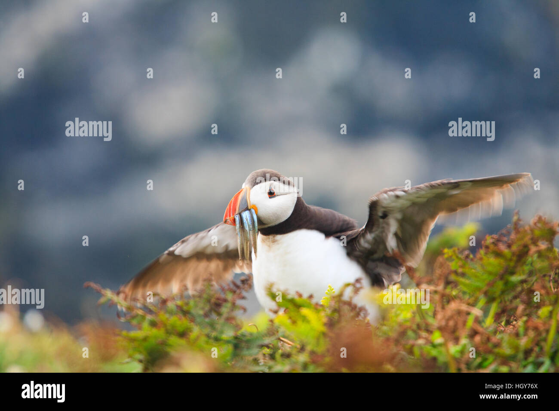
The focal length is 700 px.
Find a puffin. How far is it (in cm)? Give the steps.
Position in the image: (318, 239)
Edge pixels: (117, 292), (531, 185)
Apparent size = √((531 - 117)² + (292 - 185)²) = 428 px
Actual size ≈ 48.0 cm
Depth = focal length × actual size / apparent size = 700 × 48.0 / 428 = 78.5 cm
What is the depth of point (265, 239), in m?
0.803
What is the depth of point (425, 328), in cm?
50.2
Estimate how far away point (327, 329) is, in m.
0.510
